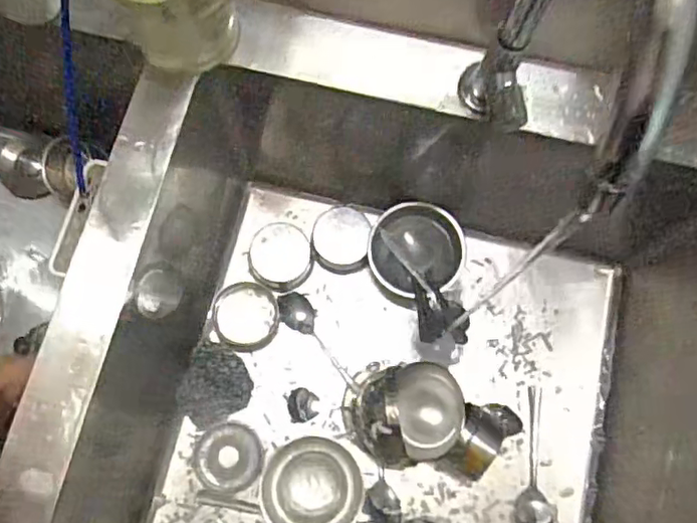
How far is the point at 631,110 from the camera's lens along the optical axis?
0.747 feet

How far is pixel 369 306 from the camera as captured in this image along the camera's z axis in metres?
0.771

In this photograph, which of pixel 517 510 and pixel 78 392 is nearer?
pixel 78 392

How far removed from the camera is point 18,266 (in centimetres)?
77.7

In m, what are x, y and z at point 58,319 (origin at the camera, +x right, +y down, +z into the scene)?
(-0.232, 0.046, 0.485)

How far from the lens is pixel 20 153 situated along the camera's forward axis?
31.50 inches

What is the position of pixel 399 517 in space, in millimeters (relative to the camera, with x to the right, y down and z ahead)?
(58, 294, 696)

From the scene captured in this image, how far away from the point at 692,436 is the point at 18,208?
2.624 ft

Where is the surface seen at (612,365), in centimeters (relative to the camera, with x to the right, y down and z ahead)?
(32.3, 12.8, 74.3)

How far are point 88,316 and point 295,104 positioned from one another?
0.393m

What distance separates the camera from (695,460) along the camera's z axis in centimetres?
53.4

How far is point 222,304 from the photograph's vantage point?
0.732 metres

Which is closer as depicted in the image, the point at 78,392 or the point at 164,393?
the point at 78,392

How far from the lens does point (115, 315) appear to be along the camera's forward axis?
482 millimetres

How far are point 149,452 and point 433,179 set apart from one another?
0.473 metres

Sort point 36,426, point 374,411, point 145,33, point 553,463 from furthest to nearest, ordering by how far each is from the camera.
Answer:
point 553,463
point 374,411
point 145,33
point 36,426

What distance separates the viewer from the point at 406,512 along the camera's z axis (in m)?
0.705

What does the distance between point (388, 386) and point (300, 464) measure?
0.472 ft

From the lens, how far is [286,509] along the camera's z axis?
67.0cm

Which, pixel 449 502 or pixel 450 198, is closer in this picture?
pixel 449 502

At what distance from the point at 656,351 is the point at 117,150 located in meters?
0.575

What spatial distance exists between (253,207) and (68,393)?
0.376 m

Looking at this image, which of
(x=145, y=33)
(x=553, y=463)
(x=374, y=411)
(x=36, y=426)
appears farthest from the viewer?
(x=553, y=463)
